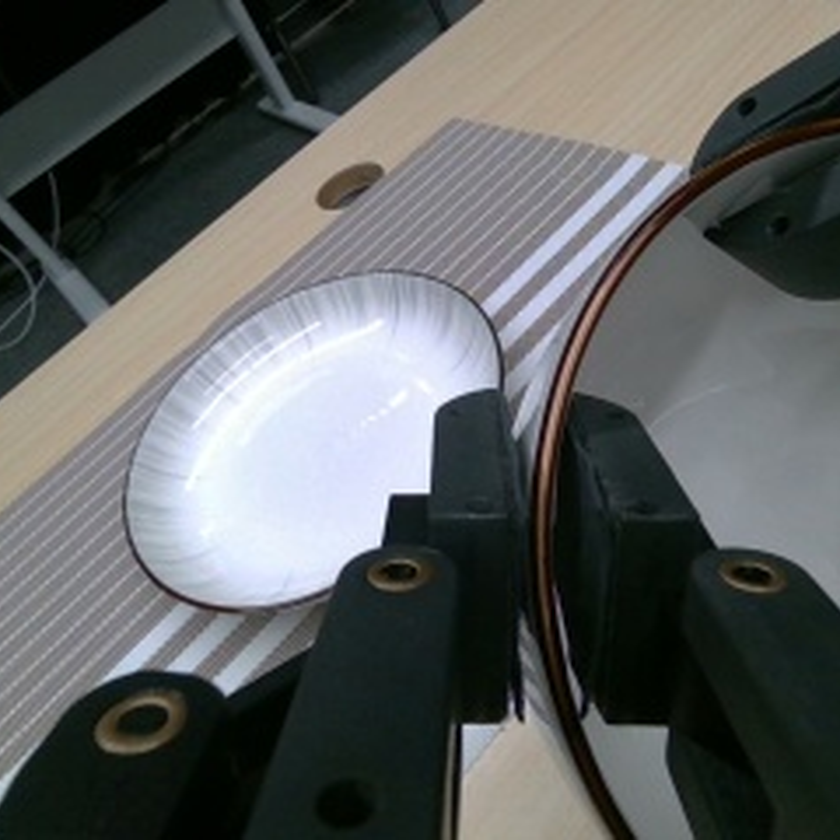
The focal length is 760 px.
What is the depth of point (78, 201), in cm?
209.0
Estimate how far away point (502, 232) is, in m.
0.421
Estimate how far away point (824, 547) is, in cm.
14.3
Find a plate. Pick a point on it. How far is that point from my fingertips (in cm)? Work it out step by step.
Where the fingertips would meet: pixel (530, 470), depth ≈ 11.4 cm
Plate: pixel (288, 435), depth ≈ 36.7 cm
Ahead = object depth - fingertip depth = 36.7 - 11.4 = 25.3 cm
Right of the fingertips ≈ -9.5 cm
Down from the fingertips ≈ 0.0 cm
Straight-line distance = √(ahead² + right² + down²) = √(25.3² + (-9.5)² + 0.0²) = 27.0 cm
